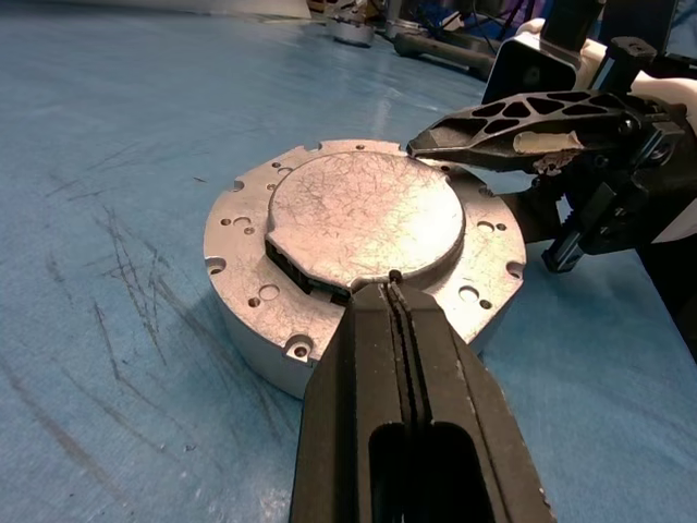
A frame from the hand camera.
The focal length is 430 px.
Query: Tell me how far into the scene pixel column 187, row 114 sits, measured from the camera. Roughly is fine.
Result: 27 centimeters.
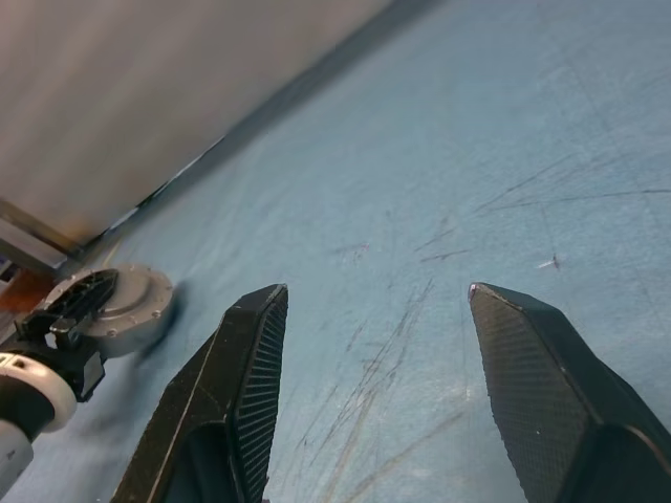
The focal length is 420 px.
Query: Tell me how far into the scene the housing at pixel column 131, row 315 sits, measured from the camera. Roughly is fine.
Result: 32 centimeters.
